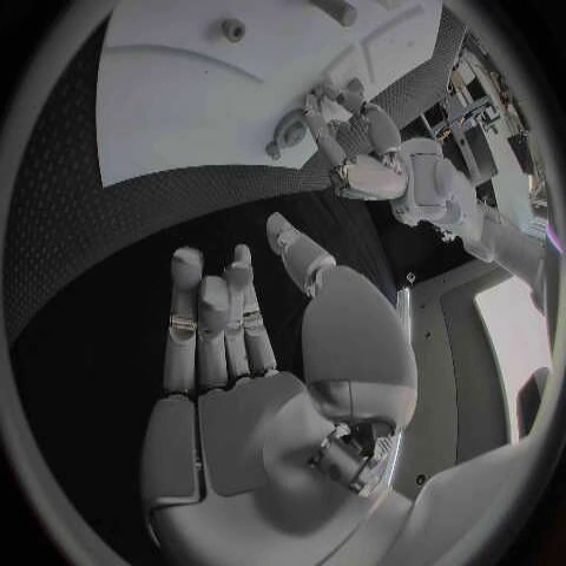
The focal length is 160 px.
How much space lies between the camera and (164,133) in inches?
3.86

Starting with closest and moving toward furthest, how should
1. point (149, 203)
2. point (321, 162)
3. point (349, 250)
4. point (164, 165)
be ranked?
point (164, 165) → point (149, 203) → point (321, 162) → point (349, 250)

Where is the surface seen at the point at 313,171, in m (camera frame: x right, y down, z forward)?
(0.109, -0.281, 0.448)

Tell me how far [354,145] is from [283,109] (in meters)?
0.385

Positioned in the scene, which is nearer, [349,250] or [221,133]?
[221,133]

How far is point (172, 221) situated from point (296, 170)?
312 millimetres

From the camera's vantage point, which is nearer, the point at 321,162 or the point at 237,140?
the point at 237,140

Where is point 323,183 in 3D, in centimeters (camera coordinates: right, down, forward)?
(20.3, -35.8, 64.4)

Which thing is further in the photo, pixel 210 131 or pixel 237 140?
pixel 237 140

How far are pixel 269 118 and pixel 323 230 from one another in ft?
3.956

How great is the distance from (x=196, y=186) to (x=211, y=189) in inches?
1.38

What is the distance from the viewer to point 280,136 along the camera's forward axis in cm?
19.5

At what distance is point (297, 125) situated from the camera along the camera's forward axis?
18.7 centimetres

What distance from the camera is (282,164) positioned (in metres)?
0.302

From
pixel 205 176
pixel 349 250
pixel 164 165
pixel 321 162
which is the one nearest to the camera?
pixel 164 165

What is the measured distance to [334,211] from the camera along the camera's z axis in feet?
4.826

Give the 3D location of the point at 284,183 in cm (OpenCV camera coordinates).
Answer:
(1.7, -22.0, 40.7)

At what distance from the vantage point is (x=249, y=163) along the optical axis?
23.2 cm

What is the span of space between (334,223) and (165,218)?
57.64 inches

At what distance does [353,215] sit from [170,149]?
2012mm

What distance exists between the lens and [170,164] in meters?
0.133

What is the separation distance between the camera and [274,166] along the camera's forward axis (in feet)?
0.960

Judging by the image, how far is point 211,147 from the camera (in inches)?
6.12
